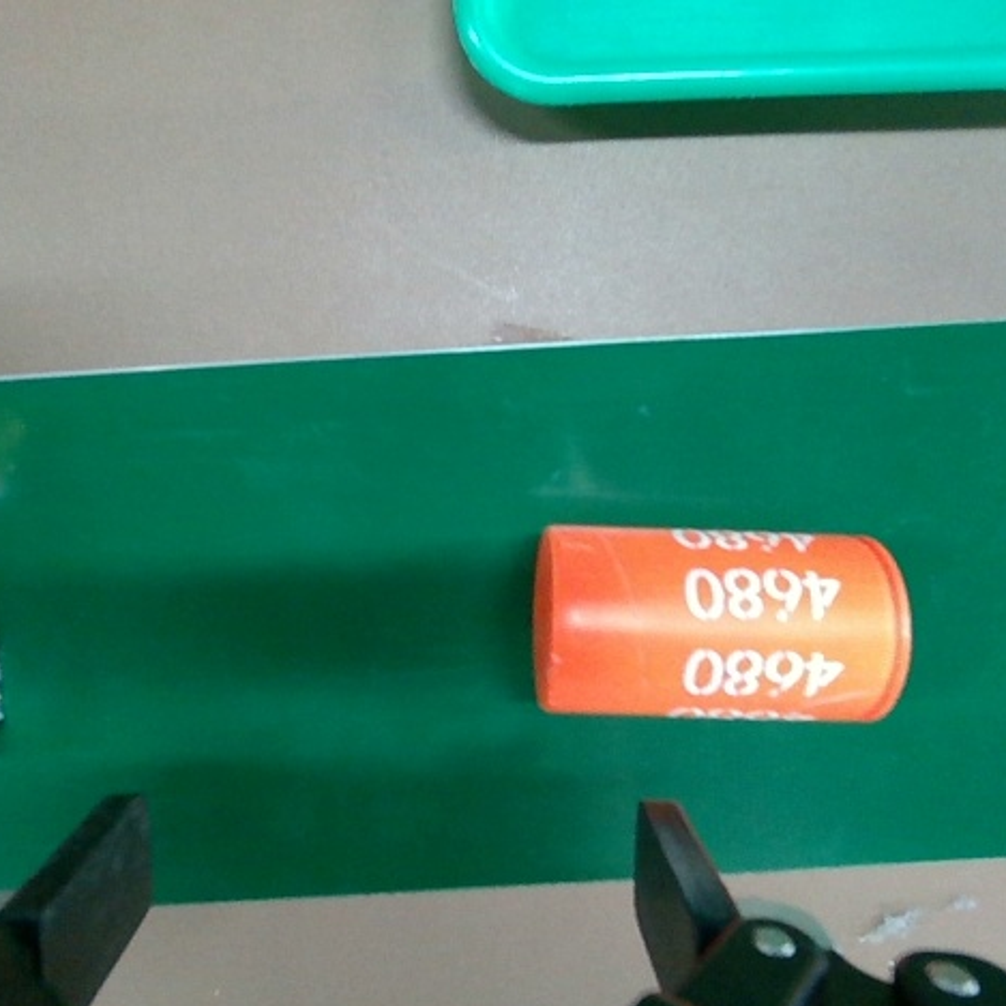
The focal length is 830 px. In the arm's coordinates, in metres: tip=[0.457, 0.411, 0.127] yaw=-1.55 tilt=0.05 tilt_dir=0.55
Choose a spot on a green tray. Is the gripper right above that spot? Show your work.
Green tray: at (548, 52)
Where the gripper would land: (419, 721)
Offset right in the image ~ 0.042 m
Offset up in the image ~ 0.204 m
Image right, in the arm's axes = (cos(yaw), sin(yaw)) = (cos(-1.55), sin(-1.55)) = (0.021, -1.000)
Image up, in the arm's axes = (-sin(yaw), cos(yaw)) = (1.000, 0.021)
Move = offset right * image right + offset up * image up = 0.042 * (0.021, -1.000) + 0.204 * (1.000, 0.021) = (0.205, -0.038) m
Target = tip + move = (0.457, 0.411) + (0.205, -0.038) = (0.662, 0.373) m
Distance to move = sqrt(0.205**2 + (-0.038)**2) = 0.208 m
Lined up (within 0.02 m)? 0.208 >= 0.02, so no
